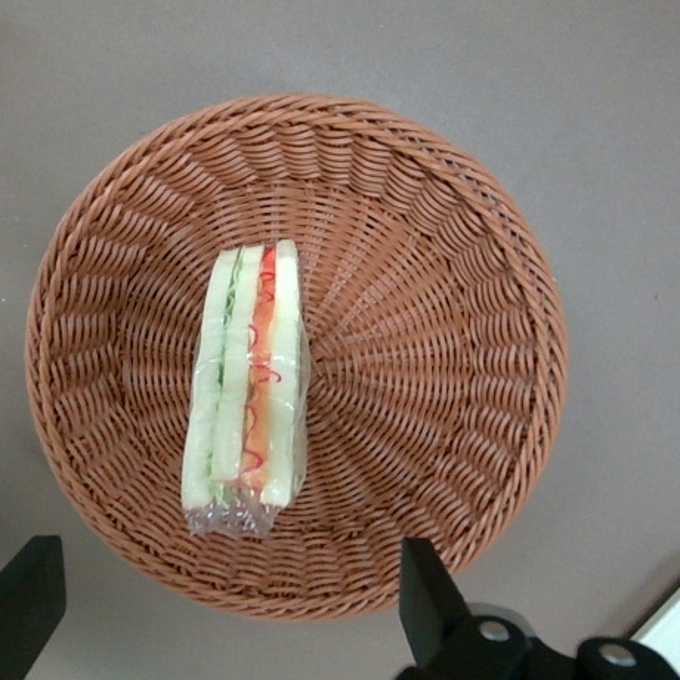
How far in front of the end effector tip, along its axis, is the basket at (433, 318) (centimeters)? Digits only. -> 18.3
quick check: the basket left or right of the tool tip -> right
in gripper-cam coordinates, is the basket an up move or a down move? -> up
